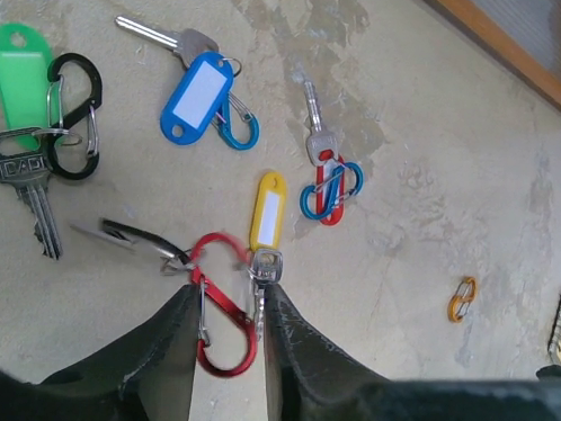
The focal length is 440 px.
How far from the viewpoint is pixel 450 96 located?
400 mm

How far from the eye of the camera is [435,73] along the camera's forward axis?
38.3 centimetres

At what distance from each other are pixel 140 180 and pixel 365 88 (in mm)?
186

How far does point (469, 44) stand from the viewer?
1.398 feet

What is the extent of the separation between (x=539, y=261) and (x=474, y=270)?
17.9 cm

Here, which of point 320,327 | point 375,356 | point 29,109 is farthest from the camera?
point 375,356

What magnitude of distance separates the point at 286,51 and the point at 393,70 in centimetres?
11.3

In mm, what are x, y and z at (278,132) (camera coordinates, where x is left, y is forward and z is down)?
(1, 258, -46)

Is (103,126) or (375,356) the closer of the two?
(103,126)

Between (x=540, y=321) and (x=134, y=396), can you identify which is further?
(x=540, y=321)

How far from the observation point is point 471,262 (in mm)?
427

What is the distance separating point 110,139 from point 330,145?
0.465 feet

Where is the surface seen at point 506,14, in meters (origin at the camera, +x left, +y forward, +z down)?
(-0.237, 0.475, -0.207)

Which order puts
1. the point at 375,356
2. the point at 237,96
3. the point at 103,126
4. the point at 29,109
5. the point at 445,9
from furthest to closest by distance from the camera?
the point at 445,9 → the point at 375,356 → the point at 237,96 → the point at 103,126 → the point at 29,109

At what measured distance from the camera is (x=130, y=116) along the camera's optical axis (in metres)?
0.195

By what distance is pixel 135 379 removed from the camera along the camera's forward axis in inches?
2.66

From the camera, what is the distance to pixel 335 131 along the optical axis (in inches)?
11.50

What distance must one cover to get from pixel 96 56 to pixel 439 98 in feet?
0.980

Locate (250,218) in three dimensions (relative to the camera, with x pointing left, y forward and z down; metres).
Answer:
(0.017, 0.242, 0.005)

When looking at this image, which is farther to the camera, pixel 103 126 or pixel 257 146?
pixel 257 146

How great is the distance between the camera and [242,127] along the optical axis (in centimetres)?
23.9

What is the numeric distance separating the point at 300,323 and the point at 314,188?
0.174 metres

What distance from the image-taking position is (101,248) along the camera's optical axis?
0.609 feet
